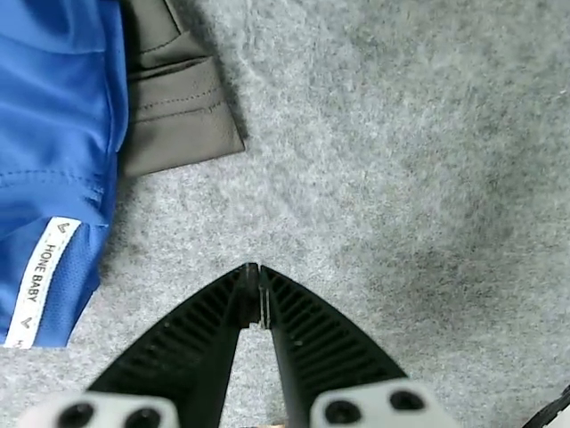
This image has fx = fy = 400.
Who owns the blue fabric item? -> Can't tell from the photo.
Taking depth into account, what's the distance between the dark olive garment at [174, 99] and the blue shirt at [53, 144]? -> 50 millimeters
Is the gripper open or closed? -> The gripper is closed, with its fingertips together.
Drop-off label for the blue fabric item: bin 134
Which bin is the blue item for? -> Bin 134
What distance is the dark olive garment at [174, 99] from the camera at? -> 170 millimeters
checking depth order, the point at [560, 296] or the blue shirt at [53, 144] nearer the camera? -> the blue shirt at [53, 144]
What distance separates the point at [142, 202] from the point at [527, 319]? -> 224 millimeters
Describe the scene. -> A black two-fingered gripper points over a mottled grey, felt-like surface. At the upper left lies a blue fabric item with a white tag, partly covering a grey-brown one. Most of the rest of the surface is bare.
